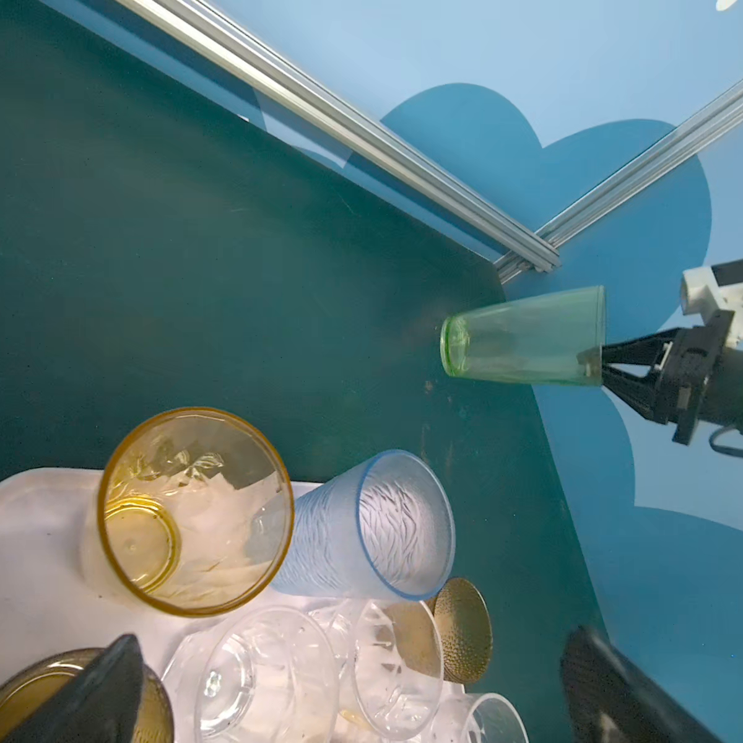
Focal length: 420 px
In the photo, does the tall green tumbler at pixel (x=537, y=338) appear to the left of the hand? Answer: nope
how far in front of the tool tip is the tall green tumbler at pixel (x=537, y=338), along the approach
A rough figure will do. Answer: Something like 30cm.
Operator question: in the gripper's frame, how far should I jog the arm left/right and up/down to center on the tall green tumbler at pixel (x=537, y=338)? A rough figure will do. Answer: It's 17cm right and 3cm down.
